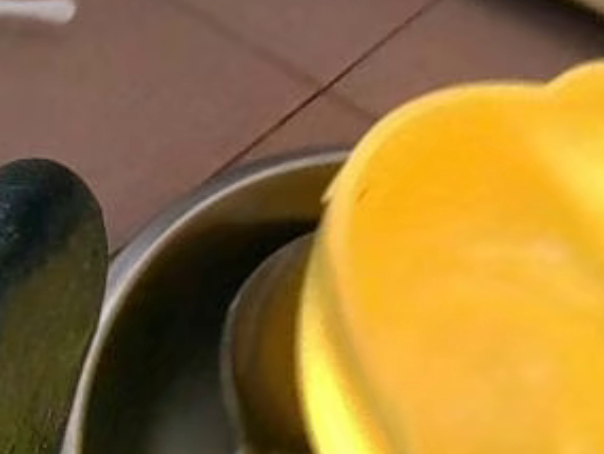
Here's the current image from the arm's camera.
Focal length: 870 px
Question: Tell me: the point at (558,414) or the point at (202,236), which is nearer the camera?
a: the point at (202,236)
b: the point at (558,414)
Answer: b: the point at (558,414)

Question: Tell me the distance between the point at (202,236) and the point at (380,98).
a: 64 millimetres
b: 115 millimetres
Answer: b: 115 millimetres

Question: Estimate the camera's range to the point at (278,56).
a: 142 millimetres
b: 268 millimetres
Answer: b: 268 millimetres

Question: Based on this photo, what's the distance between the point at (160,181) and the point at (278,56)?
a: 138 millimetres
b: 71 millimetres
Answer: b: 71 millimetres

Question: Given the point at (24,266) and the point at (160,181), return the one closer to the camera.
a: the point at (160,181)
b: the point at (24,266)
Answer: b: the point at (24,266)

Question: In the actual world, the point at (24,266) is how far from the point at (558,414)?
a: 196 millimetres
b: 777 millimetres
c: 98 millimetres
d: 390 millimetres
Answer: c: 98 millimetres

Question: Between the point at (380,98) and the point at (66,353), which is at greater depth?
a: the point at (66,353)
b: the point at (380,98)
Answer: b: the point at (380,98)

